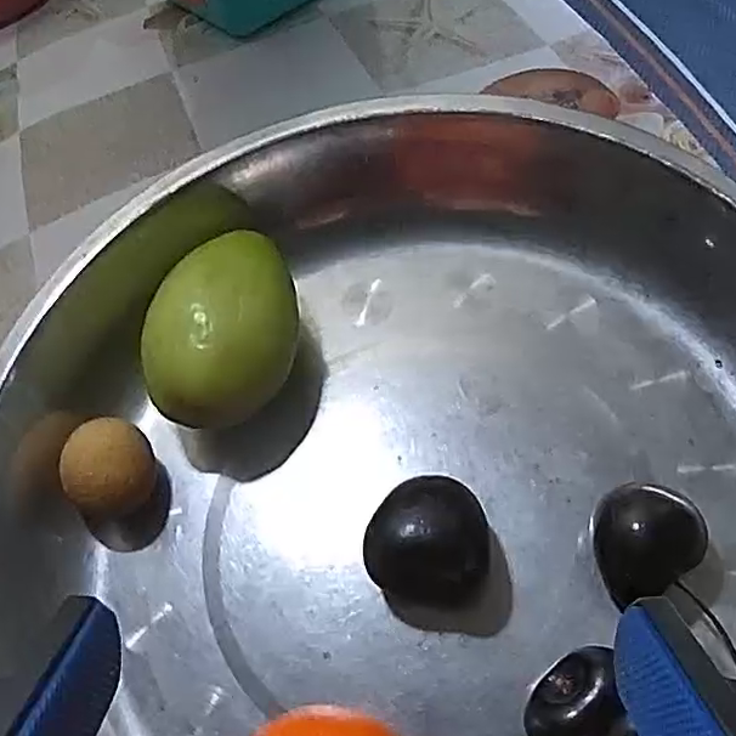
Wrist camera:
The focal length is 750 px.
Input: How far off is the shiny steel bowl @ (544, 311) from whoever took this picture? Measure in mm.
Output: It's roughly 197 mm from the lens.
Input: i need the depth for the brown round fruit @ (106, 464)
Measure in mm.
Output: About 173 mm.
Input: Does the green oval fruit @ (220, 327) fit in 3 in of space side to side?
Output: yep
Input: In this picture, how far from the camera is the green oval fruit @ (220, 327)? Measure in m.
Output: Approximately 0.171 m.
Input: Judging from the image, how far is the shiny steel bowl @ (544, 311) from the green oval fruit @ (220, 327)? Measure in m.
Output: They're about 0.087 m apart.
